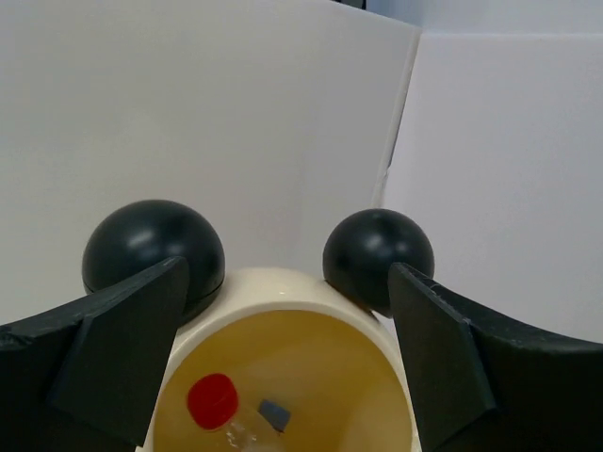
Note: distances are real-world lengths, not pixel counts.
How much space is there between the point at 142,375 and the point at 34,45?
369 millimetres

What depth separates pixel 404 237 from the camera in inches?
8.72

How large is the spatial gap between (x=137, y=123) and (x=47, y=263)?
0.19 meters

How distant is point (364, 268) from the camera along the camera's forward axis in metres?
0.22

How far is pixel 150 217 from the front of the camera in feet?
0.60

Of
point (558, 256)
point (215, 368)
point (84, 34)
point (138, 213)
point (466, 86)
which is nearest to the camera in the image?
point (138, 213)

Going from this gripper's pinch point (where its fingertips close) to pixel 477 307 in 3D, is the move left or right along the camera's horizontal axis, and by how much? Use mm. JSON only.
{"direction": "right", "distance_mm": 52}

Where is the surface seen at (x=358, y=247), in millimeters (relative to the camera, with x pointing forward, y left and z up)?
(221, -34, -11)

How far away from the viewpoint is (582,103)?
0.38 m

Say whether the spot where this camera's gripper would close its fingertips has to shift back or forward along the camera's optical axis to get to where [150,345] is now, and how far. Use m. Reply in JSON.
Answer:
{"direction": "back", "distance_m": 0.035}

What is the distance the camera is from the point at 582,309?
39.0 centimetres

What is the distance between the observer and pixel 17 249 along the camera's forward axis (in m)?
0.39

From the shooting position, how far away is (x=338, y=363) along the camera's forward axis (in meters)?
0.23

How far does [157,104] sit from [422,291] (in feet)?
1.27

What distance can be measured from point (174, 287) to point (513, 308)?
44.8 cm

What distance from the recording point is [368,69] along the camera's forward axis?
20.62 inches

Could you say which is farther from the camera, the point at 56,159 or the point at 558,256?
the point at 558,256

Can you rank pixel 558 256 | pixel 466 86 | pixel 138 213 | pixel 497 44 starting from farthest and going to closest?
pixel 466 86 → pixel 497 44 → pixel 558 256 → pixel 138 213

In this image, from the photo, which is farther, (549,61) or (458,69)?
(458,69)

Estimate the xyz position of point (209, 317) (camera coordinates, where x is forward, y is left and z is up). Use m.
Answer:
(0.193, 0.048, -0.046)

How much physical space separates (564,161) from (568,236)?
0.08m

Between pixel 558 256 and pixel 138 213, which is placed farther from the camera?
pixel 558 256

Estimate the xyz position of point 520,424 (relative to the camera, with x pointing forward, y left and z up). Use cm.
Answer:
(6.5, -3.9, -3.5)

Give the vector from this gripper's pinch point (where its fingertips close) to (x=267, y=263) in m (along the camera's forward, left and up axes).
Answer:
(0.423, 0.047, -0.035)

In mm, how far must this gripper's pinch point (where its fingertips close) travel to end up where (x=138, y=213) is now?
84

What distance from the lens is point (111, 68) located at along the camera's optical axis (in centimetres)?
37.2

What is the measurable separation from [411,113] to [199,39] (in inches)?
12.78
